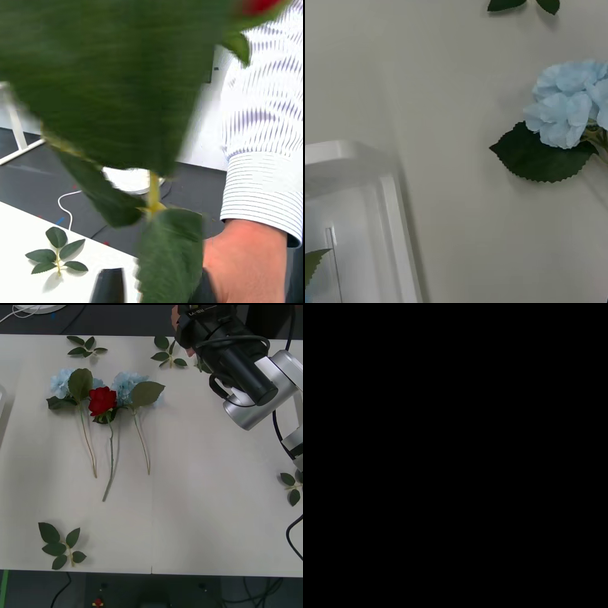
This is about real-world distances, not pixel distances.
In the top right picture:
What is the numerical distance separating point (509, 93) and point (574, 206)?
0.488 feet

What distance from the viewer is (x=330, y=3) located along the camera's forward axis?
1.315 feet

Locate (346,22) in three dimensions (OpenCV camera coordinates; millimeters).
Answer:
(-129, -152, 400)

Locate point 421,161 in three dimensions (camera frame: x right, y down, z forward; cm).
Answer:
(-3.7, 1.0, 38.7)

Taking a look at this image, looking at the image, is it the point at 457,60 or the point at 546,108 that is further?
the point at 457,60

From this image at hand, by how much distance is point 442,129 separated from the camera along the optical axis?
39.7 cm

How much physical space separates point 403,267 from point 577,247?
192 millimetres

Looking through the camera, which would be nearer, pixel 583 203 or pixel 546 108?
pixel 546 108

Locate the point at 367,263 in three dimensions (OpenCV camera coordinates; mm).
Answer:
(-87, 109, 354)

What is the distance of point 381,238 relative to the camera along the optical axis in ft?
1.18

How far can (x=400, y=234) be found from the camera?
13.20 inches

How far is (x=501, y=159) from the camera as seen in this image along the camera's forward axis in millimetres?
400

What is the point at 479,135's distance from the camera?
0.40 metres

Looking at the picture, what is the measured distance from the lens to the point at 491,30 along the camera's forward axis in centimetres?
43.1

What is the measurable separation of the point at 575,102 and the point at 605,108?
0.03m

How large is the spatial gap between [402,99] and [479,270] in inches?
7.86

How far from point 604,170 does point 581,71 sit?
13.6 cm

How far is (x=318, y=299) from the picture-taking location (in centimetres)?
34.0

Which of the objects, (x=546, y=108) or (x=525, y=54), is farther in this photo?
(x=525, y=54)

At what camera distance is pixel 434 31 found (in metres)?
0.42

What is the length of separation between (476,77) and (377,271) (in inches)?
9.30
